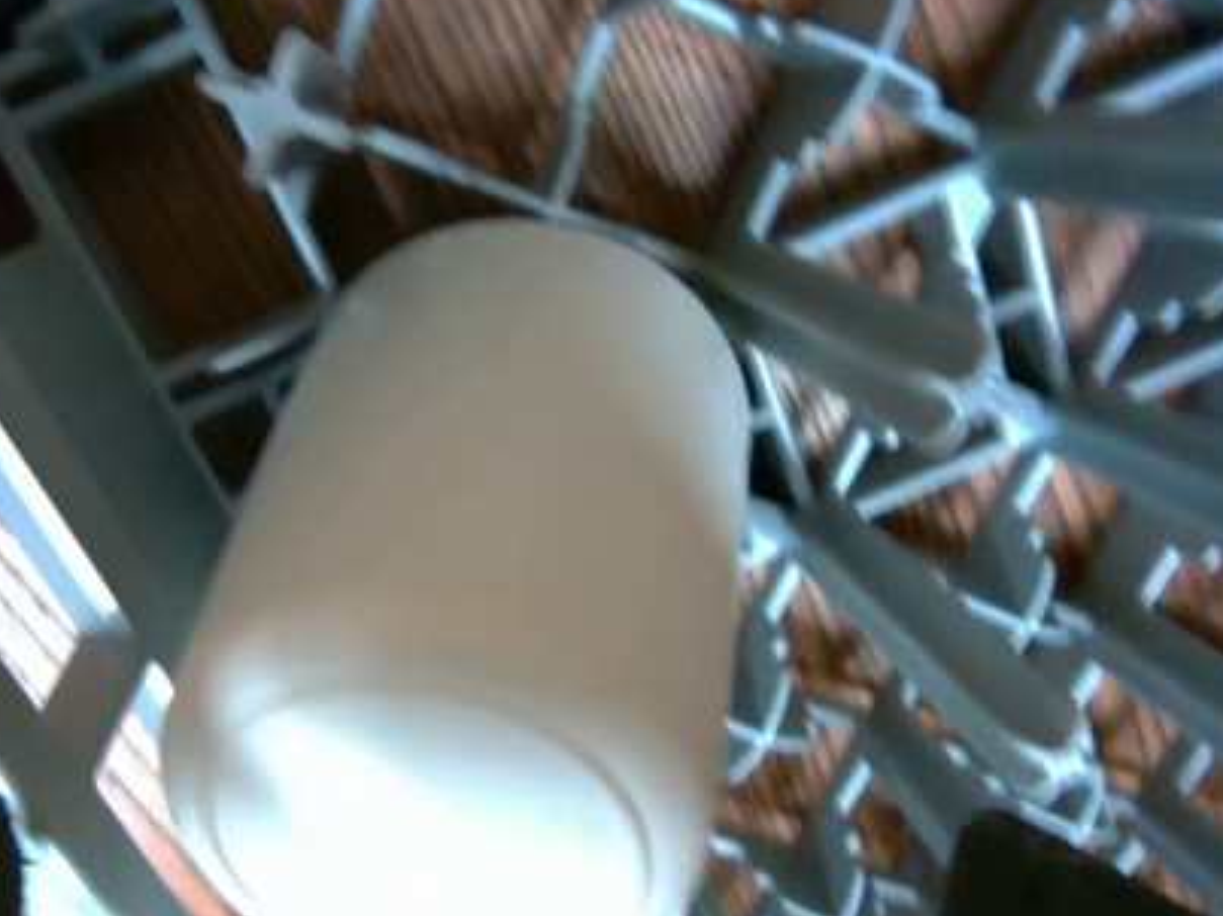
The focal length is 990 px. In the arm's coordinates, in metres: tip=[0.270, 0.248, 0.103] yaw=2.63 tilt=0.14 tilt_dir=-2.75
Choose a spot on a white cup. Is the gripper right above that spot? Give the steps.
White cup: at (471, 605)
Spot straight below the gripper: (479, 849)
Error right in the picture: about -0.001 m
Error up in the picture: about 0.024 m
Picture right, in the arm's axes = (cos(yaw), sin(yaw)) = (cos(2.63), sin(2.63)) = (-0.872, 0.490)
Picture up, in the arm's axes = (-sin(yaw), cos(yaw)) = (-0.490, -0.872)
Move = error right * picture right + error up * picture up = -0.001 * (-0.872, 0.490) + 0.024 * (-0.490, -0.872) = (-0.011, -0.021) m
Target = tip + move = (0.270, 0.248) + (-0.011, -0.021) = (0.259, 0.227) m
Distance to move = sqrt((-0.011)^2 + (-0.021)^2) = 0.024 m
Lined up (within 0.02 m)? 0.024 >= 0.02, so no
